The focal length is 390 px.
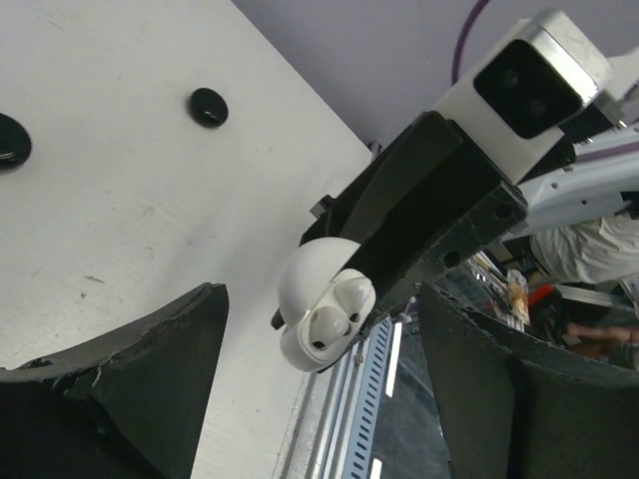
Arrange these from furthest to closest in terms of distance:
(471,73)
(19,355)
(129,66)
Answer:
1. (129,66)
2. (19,355)
3. (471,73)

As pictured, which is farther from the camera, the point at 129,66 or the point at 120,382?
the point at 129,66

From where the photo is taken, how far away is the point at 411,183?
18.5cm

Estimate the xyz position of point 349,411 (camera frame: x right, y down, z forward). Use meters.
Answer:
(0.036, 0.201, 0.467)

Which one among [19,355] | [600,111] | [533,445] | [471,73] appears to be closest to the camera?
[533,445]

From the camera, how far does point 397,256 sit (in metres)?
0.192

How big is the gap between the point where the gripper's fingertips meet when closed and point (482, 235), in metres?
0.089

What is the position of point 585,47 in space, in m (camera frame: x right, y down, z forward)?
(0.110, -0.081, 0.160)

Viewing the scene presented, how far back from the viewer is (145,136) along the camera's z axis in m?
0.408

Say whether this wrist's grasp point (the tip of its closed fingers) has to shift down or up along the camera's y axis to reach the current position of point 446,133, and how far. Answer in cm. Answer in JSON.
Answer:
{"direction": "up", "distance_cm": 6.9}

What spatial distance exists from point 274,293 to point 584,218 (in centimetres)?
35.6

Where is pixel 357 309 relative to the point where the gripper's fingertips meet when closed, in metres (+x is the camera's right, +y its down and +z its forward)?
(0.015, 0.009, 0.009)

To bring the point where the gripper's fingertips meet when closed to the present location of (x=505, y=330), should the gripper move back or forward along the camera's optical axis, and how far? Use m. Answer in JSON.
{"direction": "back", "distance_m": 0.055}

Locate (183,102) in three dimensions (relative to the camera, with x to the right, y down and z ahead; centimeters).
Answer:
(-16.2, -16.7, 46.1)

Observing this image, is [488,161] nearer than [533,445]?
No

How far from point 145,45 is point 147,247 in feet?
0.840

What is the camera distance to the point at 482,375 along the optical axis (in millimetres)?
86

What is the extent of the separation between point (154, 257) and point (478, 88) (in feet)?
1.005

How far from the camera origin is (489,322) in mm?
100

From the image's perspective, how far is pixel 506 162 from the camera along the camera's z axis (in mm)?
196

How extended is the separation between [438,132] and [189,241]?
292 mm

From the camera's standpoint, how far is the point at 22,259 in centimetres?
29.4

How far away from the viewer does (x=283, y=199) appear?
0.520 metres

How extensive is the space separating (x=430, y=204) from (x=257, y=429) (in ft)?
0.954

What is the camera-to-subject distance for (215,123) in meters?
0.470

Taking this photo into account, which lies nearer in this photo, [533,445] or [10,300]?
[533,445]

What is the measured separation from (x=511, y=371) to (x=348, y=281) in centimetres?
9.0
